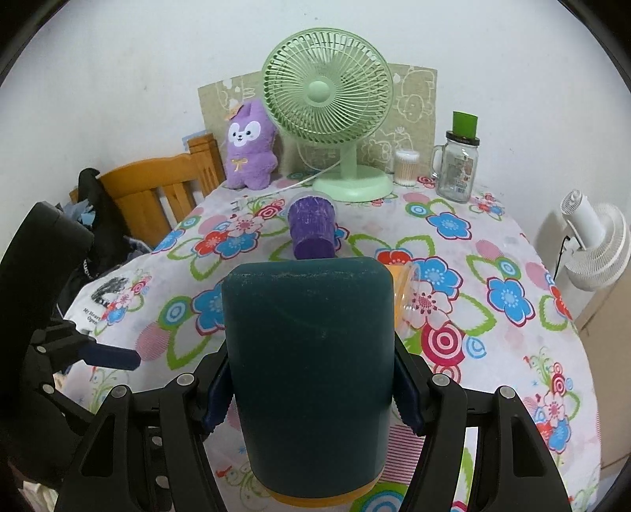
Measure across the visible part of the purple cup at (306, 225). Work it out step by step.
Physical size ~ 6.0 cm
Endpoints: (289, 225), (334, 225)
Apparent size = 334 - 289 = 45 px
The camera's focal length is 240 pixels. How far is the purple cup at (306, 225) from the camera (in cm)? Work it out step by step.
Distance from the camera = focal length * physical size / apparent size = 240 * 6.0 / 45 = 32.0 cm
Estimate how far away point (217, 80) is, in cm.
46.0
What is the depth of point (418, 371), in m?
0.080
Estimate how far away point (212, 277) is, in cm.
33.1
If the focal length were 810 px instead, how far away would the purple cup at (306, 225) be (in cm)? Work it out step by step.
Distance from the camera = focal length * physical size / apparent size = 810 * 6.0 / 45 = 108.0 cm
